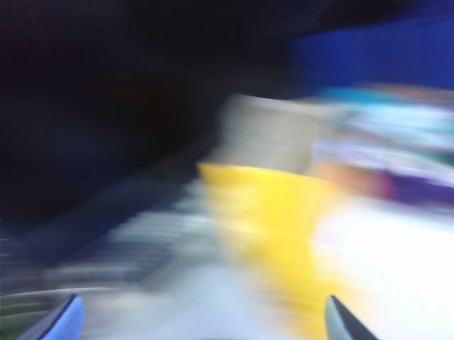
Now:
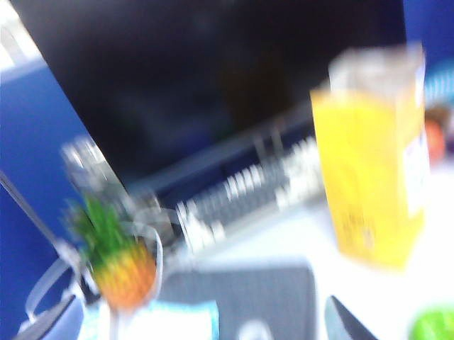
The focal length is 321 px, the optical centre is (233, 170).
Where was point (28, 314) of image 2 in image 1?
out of view
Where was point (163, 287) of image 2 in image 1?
out of view
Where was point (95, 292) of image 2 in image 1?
out of view
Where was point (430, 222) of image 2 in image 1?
[365, 286]
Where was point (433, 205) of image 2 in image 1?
[366, 265]
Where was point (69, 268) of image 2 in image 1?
out of view
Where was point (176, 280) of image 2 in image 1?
out of view
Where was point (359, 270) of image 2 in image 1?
out of view
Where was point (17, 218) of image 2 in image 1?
out of view
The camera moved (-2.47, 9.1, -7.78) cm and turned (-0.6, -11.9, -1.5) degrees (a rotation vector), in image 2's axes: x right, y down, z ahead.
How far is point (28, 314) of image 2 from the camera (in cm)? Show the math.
Same point in image 1: out of view, so can't triangulate
Estimated depth ≈ 55.1 cm
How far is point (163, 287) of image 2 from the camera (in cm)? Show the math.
Same point in image 1: out of view, so can't triangulate
Estimated depth ≈ 54.3 cm
